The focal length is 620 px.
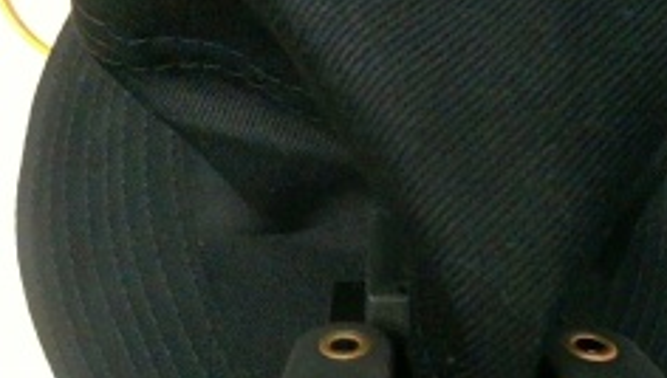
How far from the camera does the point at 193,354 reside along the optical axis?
15.7cm

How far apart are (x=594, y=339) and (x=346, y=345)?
32 millimetres

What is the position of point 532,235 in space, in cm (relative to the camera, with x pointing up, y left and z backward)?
(-0.5, -2.3, -6.9)

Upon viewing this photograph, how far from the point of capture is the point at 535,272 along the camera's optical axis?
0.07 metres

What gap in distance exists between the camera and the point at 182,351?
157mm

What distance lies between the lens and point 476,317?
0.07m

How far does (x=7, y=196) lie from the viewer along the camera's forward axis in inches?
14.76

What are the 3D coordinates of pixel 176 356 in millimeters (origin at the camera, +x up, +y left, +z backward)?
(-43, 40, -157)

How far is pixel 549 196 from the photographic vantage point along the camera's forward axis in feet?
0.23

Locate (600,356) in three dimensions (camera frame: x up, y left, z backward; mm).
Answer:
(-21, -33, -74)

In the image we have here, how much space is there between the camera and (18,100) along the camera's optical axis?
0.39 metres

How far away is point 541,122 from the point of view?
0.07 m

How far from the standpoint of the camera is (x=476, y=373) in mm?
70
